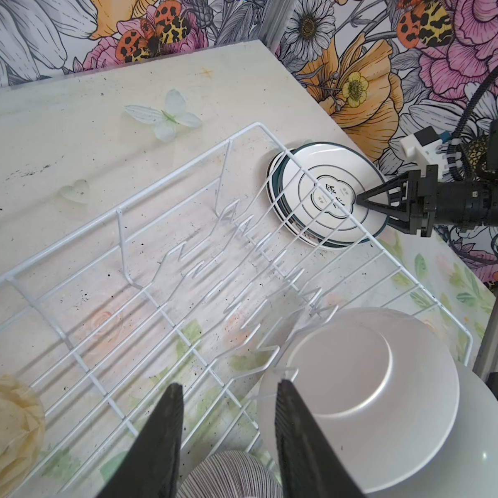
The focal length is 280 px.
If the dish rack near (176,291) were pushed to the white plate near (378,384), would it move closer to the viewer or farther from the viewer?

closer

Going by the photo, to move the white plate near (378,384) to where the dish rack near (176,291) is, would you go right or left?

left

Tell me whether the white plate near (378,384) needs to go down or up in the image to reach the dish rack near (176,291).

up

